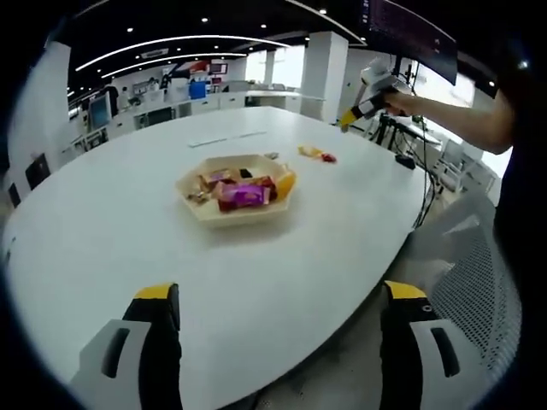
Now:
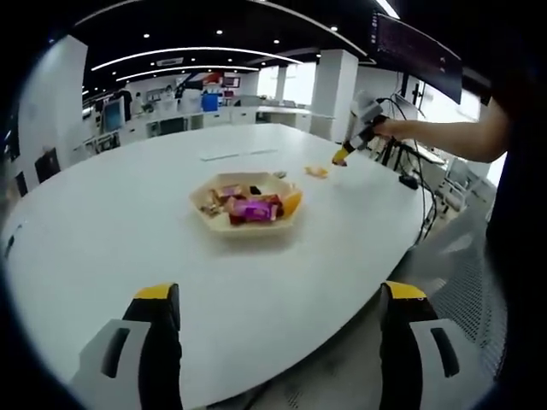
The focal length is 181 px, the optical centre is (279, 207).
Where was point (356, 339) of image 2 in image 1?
[363, 331]
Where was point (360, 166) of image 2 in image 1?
[354, 145]
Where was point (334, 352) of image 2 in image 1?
[340, 346]
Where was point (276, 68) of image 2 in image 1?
[264, 53]
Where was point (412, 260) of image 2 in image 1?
[414, 242]
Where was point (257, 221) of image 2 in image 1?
[249, 206]
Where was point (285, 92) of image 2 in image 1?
[273, 76]
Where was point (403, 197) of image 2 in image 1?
[401, 178]
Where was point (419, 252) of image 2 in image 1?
[421, 235]
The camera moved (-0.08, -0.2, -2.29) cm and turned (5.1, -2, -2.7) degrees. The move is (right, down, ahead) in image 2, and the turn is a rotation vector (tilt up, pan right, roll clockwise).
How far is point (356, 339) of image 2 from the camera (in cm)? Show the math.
Same point in image 1: (363, 331)
Lens distortion: too large to triangulate
Depth by eye ~ 15.3 cm
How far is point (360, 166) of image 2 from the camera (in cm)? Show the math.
Same point in image 1: (354, 145)
Lens distortion: too large to triangulate
Depth by eye ~ 65.4 cm
